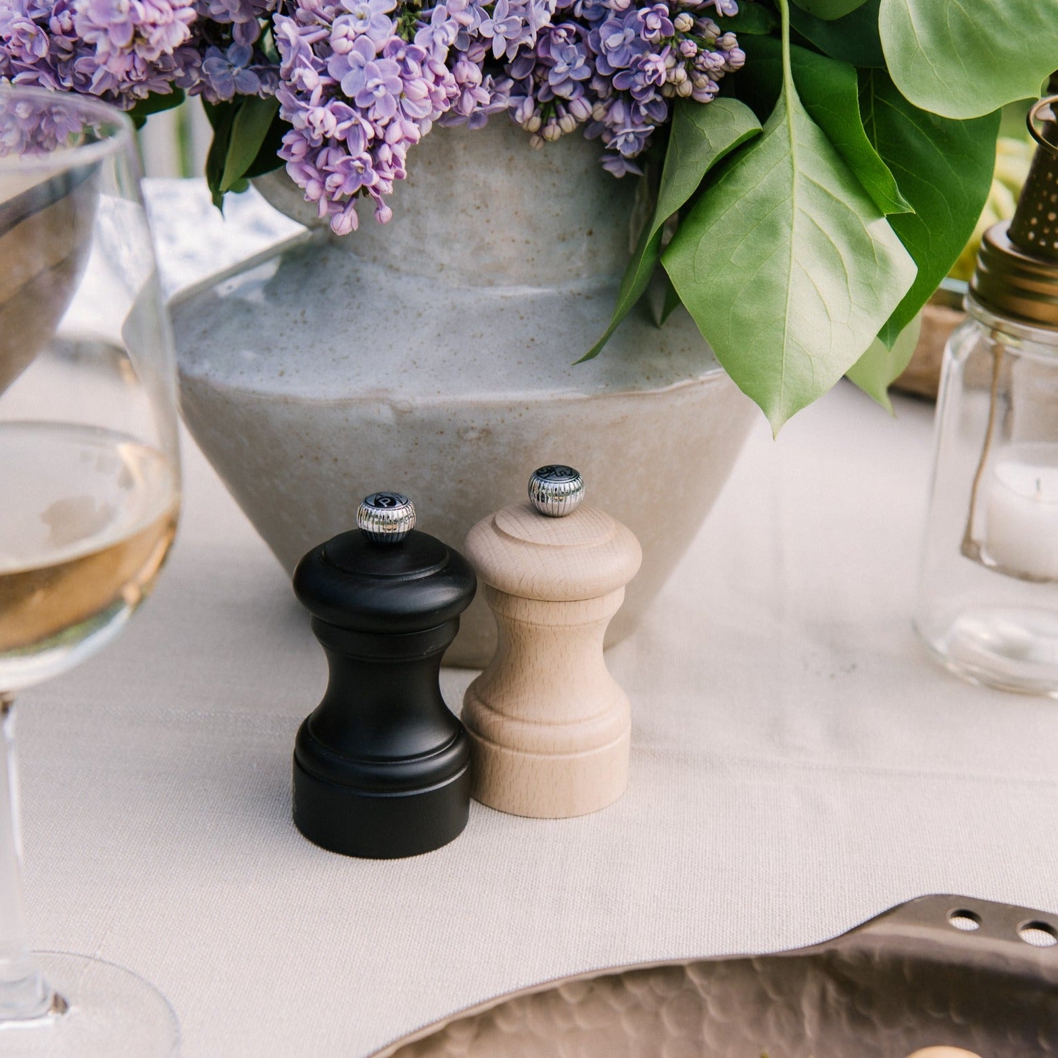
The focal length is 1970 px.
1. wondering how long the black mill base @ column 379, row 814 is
I make the black mill base @ column 379, row 814 about 4.9 centimetres.
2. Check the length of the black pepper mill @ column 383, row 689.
That's around 10.2 centimetres.
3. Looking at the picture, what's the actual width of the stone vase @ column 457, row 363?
Just about 17.0 centimetres.
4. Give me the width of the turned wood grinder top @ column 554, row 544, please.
5.0 centimetres wide.
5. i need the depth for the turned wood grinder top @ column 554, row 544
Close to 55.9 centimetres.
